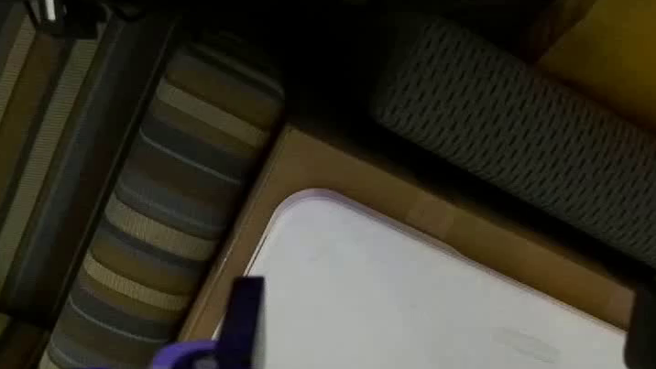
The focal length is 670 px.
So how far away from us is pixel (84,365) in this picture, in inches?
Approximately 29.2 in
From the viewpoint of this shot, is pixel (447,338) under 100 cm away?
Yes
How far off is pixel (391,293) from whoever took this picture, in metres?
Approximately 0.684 m
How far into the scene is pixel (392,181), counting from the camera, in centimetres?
Approximately 69.3 cm
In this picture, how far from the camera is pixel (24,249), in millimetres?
Approximately 907 mm
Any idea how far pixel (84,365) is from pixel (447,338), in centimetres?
Approximately 40.2 cm
